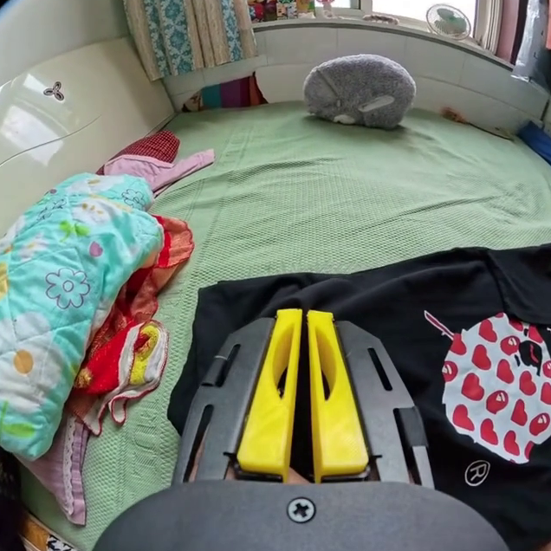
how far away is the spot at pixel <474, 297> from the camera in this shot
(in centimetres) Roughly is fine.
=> About 33 centimetres.
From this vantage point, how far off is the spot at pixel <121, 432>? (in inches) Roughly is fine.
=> About 11 inches.
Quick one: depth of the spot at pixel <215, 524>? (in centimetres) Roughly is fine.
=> About 4 centimetres.
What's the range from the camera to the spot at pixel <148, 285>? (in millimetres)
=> About 430 millimetres.
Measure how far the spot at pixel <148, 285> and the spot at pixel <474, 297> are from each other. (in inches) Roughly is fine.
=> About 23 inches.
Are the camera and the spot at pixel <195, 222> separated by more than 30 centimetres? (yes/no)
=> Yes.
